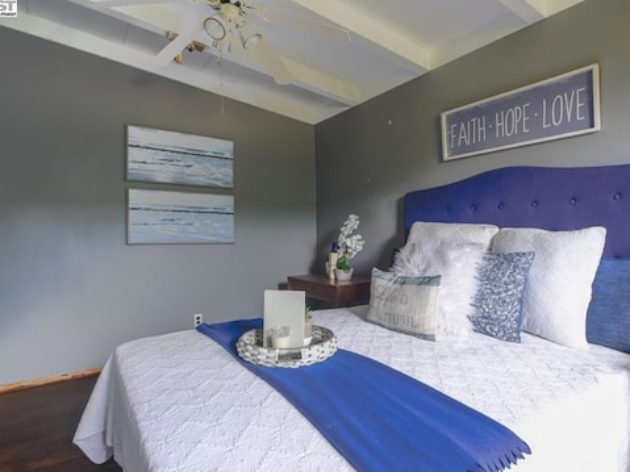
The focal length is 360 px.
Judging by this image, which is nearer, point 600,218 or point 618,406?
point 618,406

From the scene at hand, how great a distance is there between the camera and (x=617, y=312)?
4.78 ft

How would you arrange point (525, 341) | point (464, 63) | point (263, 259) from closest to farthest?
point (525, 341), point (464, 63), point (263, 259)

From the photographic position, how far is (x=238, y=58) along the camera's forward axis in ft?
8.85

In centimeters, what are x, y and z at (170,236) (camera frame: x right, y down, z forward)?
(-122, 0, 314)

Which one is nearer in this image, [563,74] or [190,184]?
[563,74]

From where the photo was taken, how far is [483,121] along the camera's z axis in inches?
87.9

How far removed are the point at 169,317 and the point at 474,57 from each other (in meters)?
3.09

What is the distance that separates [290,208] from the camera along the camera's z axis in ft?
12.4

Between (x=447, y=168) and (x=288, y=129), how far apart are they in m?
1.87

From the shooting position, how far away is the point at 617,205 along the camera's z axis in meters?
1.61

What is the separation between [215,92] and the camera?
11.0 feet

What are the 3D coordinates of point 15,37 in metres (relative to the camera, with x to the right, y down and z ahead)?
(-2.07, -1.38, 2.64)

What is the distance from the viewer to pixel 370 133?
10.5 ft

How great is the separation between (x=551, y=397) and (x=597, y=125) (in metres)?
1.44

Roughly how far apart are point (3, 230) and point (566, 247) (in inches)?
135

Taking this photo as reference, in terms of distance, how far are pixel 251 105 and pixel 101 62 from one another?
1227 millimetres

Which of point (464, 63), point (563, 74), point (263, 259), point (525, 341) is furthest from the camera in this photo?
point (263, 259)

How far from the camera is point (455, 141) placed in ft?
7.90

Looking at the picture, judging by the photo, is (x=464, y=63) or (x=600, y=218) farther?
(x=464, y=63)

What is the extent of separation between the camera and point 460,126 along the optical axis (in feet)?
7.77

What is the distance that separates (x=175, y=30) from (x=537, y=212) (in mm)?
2445

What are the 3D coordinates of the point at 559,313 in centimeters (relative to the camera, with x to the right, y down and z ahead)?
(103, 33, 145)
